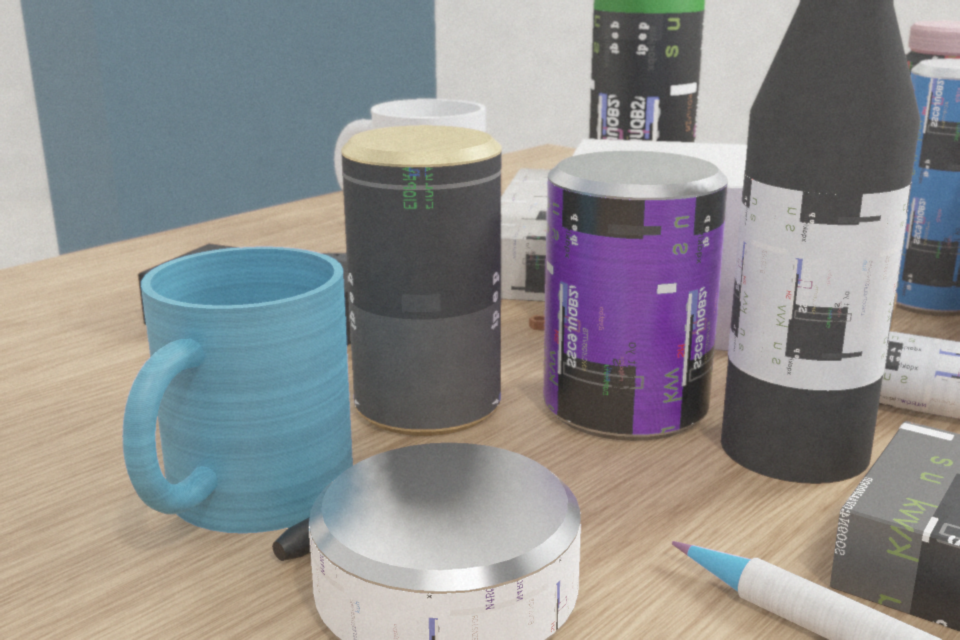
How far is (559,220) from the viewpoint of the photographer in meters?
0.421

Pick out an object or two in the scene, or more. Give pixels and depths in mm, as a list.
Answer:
- can (445,546): 301 mm

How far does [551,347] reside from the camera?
0.445 meters

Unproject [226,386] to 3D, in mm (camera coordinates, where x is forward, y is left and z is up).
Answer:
(352, 86, -23)

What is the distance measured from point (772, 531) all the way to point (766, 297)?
0.281ft

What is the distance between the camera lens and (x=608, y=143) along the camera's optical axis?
599 mm

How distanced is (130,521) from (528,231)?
298 millimetres

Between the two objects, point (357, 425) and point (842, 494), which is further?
point (357, 425)

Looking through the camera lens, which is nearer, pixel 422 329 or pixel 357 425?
pixel 422 329

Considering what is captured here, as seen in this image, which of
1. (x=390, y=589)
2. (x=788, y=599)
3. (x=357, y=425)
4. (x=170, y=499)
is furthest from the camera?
(x=357, y=425)

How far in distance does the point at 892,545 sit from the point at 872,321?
0.309ft

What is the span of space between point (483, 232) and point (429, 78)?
2110mm

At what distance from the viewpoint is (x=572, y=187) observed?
1.346 ft

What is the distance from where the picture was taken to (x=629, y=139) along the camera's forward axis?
711mm

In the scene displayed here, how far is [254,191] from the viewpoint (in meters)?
2.166

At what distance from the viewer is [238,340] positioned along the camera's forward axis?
1.136 ft

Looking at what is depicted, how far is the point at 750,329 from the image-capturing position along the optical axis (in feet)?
1.307

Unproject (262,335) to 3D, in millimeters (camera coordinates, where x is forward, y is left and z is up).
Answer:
(348, 73, -5)
